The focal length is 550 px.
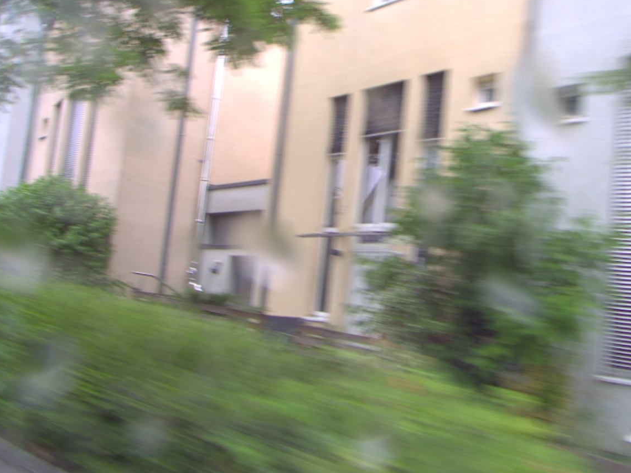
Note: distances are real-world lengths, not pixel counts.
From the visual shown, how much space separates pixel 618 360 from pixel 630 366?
5.7 inches

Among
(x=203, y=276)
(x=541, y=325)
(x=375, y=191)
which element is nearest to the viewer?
(x=541, y=325)

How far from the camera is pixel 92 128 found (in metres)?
13.8

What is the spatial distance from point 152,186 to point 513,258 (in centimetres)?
875

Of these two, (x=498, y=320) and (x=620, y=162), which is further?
(x=498, y=320)

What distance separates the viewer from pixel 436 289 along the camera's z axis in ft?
21.9

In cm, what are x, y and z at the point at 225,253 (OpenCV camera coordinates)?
(-196, 39, 1238)

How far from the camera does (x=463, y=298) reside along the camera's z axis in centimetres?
612

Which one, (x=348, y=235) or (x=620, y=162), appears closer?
(x=620, y=162)

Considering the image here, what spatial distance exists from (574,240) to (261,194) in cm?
721

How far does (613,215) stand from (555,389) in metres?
2.49

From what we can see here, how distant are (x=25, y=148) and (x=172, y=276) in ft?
20.5

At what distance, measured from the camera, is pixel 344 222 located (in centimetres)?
982

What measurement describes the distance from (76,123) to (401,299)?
1130 centimetres

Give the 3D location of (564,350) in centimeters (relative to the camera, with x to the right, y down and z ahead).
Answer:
(269, 118, 558)

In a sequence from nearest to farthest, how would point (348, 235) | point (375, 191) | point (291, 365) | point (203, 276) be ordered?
1. point (291, 365)
2. point (348, 235)
3. point (375, 191)
4. point (203, 276)

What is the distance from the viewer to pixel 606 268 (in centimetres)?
646

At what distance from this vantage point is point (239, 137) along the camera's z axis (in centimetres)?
1413

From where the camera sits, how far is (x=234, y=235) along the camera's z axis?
516 inches

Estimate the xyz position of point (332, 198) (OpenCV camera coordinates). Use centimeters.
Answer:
(37, -70, 1079)

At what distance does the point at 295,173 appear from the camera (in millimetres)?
10989

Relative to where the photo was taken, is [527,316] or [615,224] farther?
[615,224]

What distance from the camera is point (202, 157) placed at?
1337 cm
